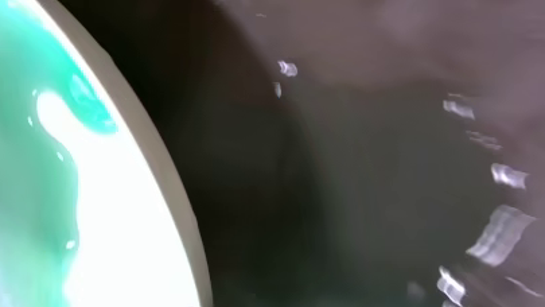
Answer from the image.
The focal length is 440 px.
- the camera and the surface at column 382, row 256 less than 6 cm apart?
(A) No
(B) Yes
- A
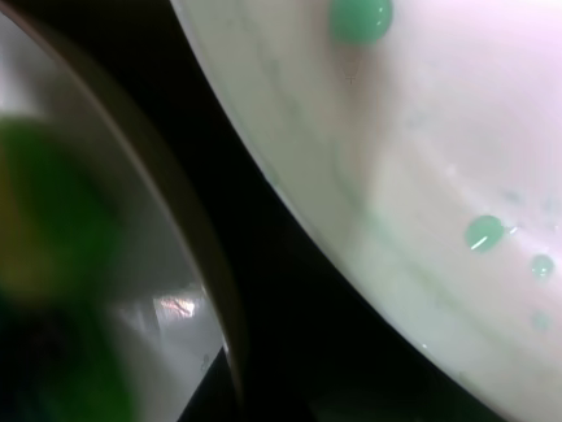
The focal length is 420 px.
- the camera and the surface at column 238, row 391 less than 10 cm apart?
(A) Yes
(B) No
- A
